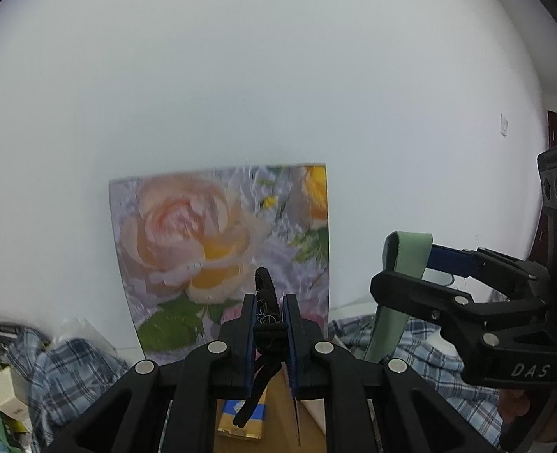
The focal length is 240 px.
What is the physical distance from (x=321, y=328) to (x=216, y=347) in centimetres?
31.7

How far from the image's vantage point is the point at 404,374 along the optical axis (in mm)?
61

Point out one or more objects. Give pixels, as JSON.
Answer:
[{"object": "black hair tie", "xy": [264, 288]}]

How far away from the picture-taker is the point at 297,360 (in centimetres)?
7.5

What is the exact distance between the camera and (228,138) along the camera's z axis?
0.29 meters

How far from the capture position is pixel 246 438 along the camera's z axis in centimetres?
20.0

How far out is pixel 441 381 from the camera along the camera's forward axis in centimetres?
25.1

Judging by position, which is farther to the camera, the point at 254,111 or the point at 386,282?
the point at 254,111

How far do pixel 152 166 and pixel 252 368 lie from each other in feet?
0.90

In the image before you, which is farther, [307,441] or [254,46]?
[254,46]

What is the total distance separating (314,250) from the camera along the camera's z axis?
0.34 metres

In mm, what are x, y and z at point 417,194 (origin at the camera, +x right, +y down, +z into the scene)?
(308, -74, 466)

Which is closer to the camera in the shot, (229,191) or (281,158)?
(229,191)

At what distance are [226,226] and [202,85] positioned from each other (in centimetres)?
18.9

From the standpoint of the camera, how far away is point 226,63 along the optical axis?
25.9 cm

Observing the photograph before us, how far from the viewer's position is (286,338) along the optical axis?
9.5 cm

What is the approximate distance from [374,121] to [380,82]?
8.0 centimetres

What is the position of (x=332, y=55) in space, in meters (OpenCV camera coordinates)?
(0.087, -0.272, 0.304)
